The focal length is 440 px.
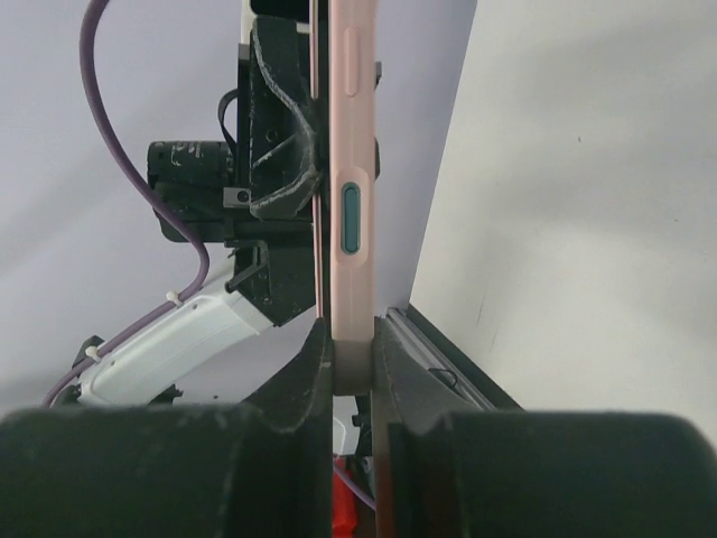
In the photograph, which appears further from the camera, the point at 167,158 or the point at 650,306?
the point at 650,306

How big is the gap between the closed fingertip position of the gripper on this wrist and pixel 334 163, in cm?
5.7

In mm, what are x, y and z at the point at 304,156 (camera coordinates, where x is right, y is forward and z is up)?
(-22, 171, 46)

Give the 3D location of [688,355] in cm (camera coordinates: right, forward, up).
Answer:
(22.4, 29.5, -5.5)

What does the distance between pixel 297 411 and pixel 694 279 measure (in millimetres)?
329

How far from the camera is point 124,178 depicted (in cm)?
63.4

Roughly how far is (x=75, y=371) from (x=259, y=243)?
0.216 meters

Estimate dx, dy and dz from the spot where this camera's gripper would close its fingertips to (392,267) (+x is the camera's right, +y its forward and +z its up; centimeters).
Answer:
(6.3, 67.1, 3.2)

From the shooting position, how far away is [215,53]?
2.092 feet

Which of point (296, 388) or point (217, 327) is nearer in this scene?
point (296, 388)

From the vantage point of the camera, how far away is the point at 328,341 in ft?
0.389

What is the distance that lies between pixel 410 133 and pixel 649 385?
0.557 m

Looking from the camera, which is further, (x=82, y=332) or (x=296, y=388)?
(x=82, y=332)

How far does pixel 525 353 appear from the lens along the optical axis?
0.453 meters

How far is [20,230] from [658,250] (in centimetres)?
77.1

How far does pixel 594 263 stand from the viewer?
380 millimetres

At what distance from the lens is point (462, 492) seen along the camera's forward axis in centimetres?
3.3

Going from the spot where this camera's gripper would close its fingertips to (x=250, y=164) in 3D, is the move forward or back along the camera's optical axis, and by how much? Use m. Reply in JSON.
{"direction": "forward", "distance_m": 0.065}

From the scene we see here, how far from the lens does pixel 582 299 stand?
0.389 metres

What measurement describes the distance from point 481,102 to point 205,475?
639mm

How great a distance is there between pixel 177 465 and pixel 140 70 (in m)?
0.724

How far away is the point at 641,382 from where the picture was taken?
0.326m

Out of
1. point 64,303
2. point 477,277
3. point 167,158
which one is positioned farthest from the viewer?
point 64,303

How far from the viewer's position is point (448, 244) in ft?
2.096

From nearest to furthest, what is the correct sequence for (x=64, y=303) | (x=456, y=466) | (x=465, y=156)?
(x=456, y=466) → (x=465, y=156) → (x=64, y=303)

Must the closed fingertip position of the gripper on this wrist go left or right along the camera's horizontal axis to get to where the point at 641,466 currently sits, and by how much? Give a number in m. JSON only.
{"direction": "right", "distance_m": 0.022}

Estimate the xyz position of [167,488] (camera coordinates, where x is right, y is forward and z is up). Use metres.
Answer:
(-0.014, 0.031, -0.015)
